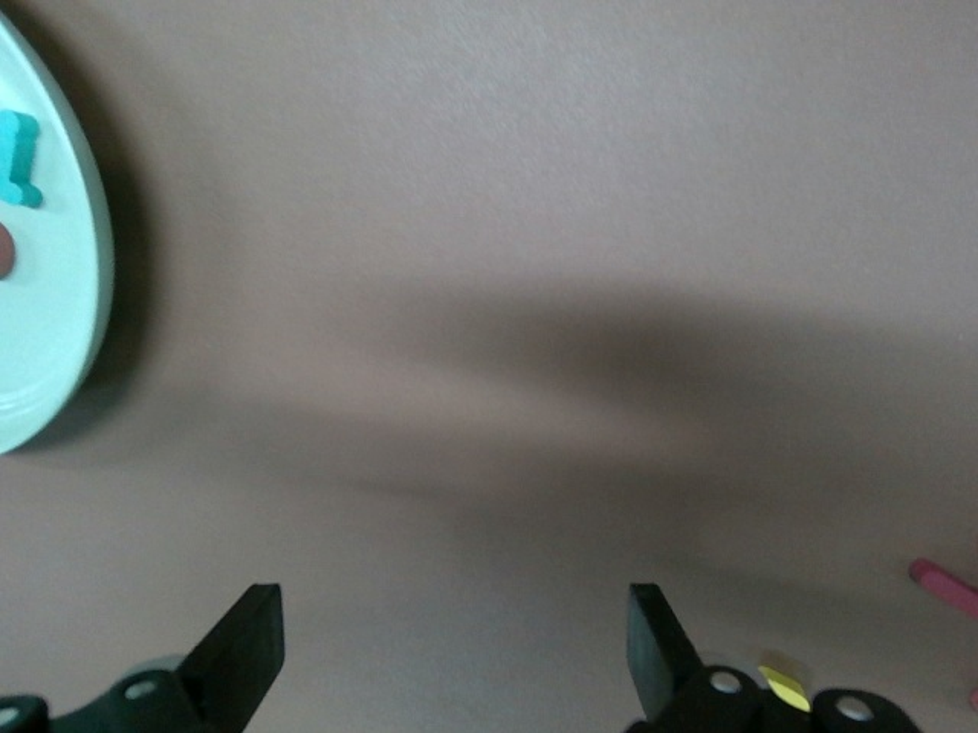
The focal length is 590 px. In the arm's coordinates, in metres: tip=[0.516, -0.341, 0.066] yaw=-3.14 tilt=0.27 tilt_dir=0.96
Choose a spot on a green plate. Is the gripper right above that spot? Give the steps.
Green plate: at (55, 293)
Where the gripper would land: (496, 475)
Error right in the image: about -0.172 m
Error up in the image: about 0.072 m
Image right, in the arm's axes = (cos(yaw), sin(yaw)) = (cos(-3.14), sin(-3.14)) = (-1.000, -0.002)
Image up, in the arm's axes = (-sin(yaw), cos(yaw)) = (0.002, -1.000)
Move = error right * image right + error up * image up = -0.172 * (-1.000, -0.002) + 0.072 * (0.002, -1.000) = (0.172, -0.072) m
Goal = tip + move = (0.516, -0.341) + (0.172, -0.072) = (0.688, -0.413) m
Length of the move = sqrt(0.172^2 + (-0.072)^2) = 0.186 m
Lined up (within 0.02 m)? 0.186 >= 0.02, so no
